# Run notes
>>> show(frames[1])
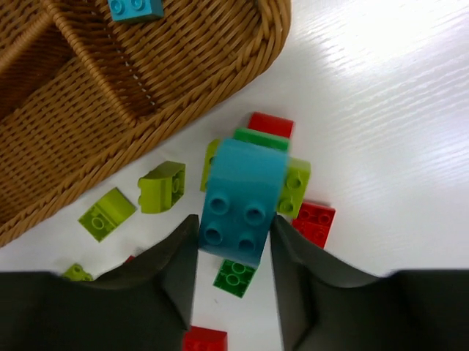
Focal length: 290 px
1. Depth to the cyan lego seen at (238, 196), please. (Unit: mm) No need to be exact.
127 millimeters
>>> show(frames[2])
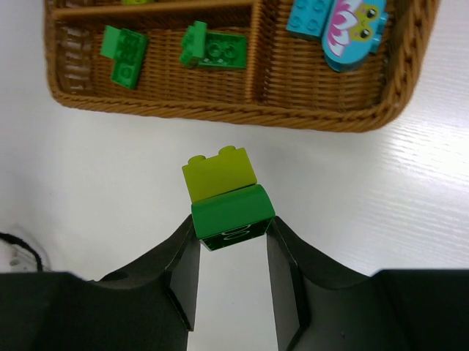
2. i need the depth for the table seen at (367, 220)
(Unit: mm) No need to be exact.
280 millimeters
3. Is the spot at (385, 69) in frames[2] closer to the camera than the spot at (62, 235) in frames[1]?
yes
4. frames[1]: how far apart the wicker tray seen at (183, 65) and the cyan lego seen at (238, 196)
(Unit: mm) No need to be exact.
145 millimeters
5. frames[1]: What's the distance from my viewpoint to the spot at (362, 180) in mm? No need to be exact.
236 millimeters
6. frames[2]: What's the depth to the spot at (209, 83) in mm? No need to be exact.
325 millimeters
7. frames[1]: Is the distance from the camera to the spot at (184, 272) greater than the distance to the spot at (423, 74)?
no
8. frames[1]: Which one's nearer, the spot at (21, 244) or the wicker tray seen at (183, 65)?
the wicker tray seen at (183, 65)
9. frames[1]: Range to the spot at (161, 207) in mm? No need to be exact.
240 millimeters
